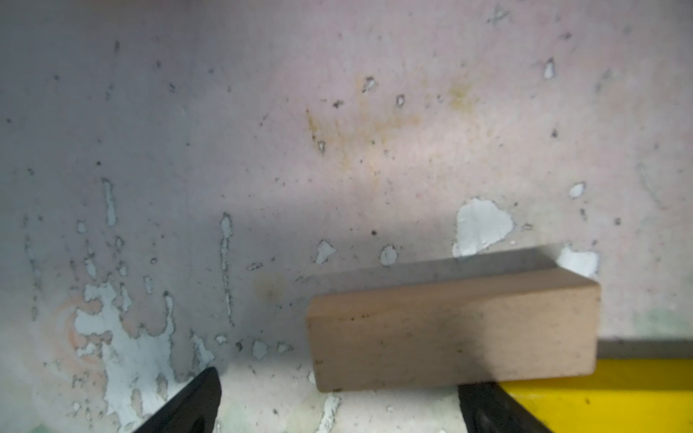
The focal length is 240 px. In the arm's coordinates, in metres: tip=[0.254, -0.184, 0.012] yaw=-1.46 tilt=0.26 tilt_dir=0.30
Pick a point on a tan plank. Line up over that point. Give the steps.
Tan plank: pixel (504, 327)
Where the gripper would land: (338, 369)
Error right in the image ≈ 0.053 m
Error up in the image ≈ 0.025 m
Image right, in the arm's axes = (cos(yaw), sin(yaw)) = (cos(-1.46), sin(-1.46)) = (0.111, -0.994)
Image up, in the arm's axes = (-sin(yaw), cos(yaw)) = (0.994, 0.111)
Move = error right * image right + error up * image up = 0.053 * (0.111, -0.994) + 0.025 * (0.994, 0.111) = (0.031, -0.050) m
Goal = tip + move = (0.254, -0.184) + (0.031, -0.050) = (0.285, -0.234) m
Distance to move = sqrt(0.031^2 + (-0.050)^2) = 0.059 m
Lined up before moving (within 0.02 m)? 0.059 >= 0.02, so no
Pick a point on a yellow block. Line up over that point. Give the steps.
Yellow block: pixel (600, 397)
Where the gripper would land: (338, 369)
Error right in the image ≈ 0.084 m
Error up in the image ≈ 0.006 m, after correcting for the viewing angle (in raw pixels, the point is below the landing spot)
Image right, in the arm's axes = (cos(yaw), sin(yaw)) = (cos(-1.46), sin(-1.46)) = (0.111, -0.994)
Image up, in the arm's axes = (-sin(yaw), cos(yaw)) = (0.994, 0.111)
Move = error right * image right + error up * image up = 0.084 * (0.111, -0.994) + 0.006 * (0.994, 0.111) = (0.015, -0.083) m
Goal = tip + move = (0.254, -0.184) + (0.015, -0.083) = (0.269, -0.267) m
Distance to move = sqrt(0.015^2 + (-0.083)^2) = 0.084 m
Lined up before moving (within 0.02 m)? 0.084 >= 0.02, so no
